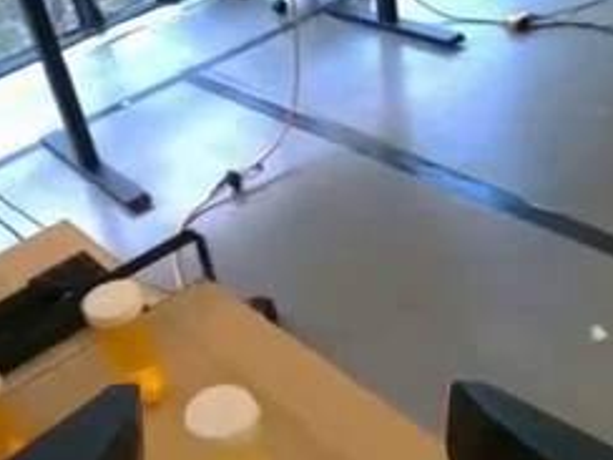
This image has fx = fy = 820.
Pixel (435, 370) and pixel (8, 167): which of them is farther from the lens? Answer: pixel (8, 167)
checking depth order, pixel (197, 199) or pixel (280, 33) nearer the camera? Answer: pixel (197, 199)
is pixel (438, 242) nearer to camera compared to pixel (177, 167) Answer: Yes
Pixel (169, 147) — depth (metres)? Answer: 2.81
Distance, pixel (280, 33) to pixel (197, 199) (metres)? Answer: 1.28
